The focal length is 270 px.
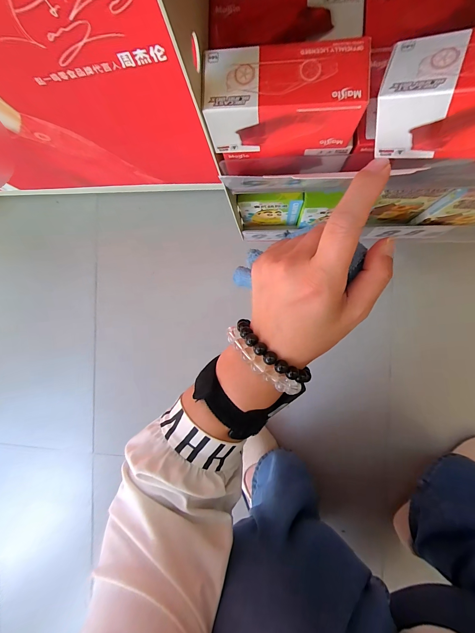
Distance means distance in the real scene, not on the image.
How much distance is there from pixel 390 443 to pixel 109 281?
687mm

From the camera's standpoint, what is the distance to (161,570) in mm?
177

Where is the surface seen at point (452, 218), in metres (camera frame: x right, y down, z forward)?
(0.256, -0.117, 0.325)

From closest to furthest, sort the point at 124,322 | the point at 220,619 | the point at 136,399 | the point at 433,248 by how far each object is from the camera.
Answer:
the point at 220,619, the point at 433,248, the point at 124,322, the point at 136,399

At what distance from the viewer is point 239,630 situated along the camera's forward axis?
0.165 meters

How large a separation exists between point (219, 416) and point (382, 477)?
0.486m

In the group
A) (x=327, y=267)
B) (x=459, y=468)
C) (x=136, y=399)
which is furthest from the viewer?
(x=136, y=399)

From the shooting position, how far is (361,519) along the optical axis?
1.747 ft

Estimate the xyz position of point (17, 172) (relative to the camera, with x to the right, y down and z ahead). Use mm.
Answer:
(-353, -230, 437)

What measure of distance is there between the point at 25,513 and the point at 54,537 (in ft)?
0.426

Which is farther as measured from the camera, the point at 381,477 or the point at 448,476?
the point at 381,477

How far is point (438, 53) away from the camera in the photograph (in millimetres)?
125

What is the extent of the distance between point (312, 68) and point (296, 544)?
0.327 m

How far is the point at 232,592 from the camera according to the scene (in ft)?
0.607

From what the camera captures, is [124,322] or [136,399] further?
[136,399]

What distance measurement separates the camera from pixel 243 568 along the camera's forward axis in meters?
0.197

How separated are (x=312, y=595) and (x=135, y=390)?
65.3 centimetres

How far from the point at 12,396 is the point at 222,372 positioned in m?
0.440

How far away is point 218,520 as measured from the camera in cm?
22.1

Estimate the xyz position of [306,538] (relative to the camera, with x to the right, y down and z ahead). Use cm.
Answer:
(6.2, 19.9, 24.5)

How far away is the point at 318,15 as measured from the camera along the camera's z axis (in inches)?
6.01

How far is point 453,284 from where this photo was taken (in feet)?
1.601

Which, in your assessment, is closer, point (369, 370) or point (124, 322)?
point (369, 370)
